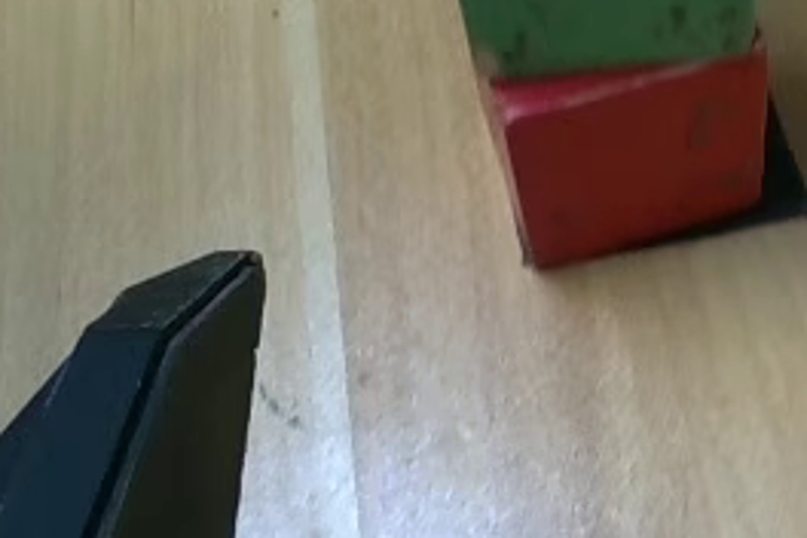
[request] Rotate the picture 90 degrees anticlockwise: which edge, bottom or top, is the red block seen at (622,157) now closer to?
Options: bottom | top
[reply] top
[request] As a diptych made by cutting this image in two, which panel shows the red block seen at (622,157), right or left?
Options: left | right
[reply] right
